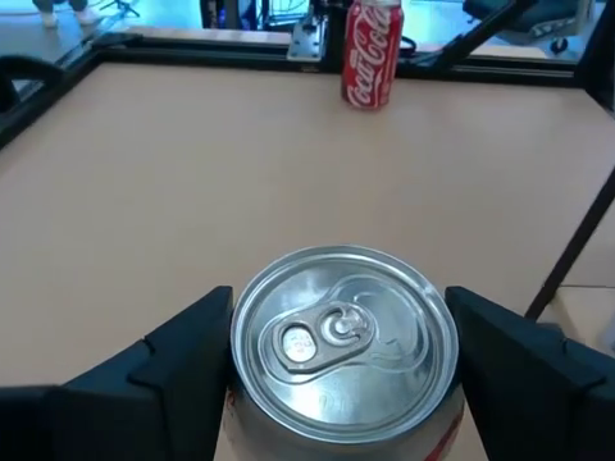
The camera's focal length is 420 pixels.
spatial distance pixel [151, 195] to pixel [254, 251] (inches): 5.0
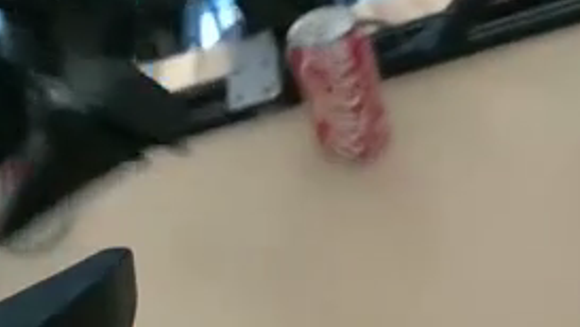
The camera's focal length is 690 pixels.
spatial distance pixel [52, 105] to pixel [447, 287] (inches): 11.7
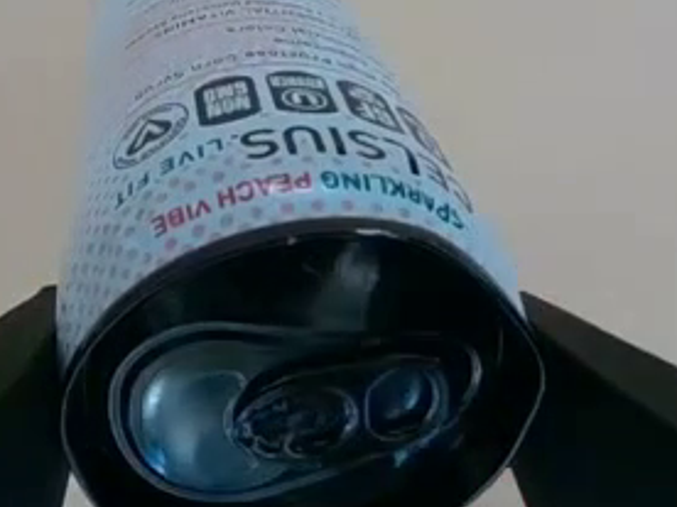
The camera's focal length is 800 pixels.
spatial distance pixel [528, 25] to pixel [599, 434] (inches): 7.2
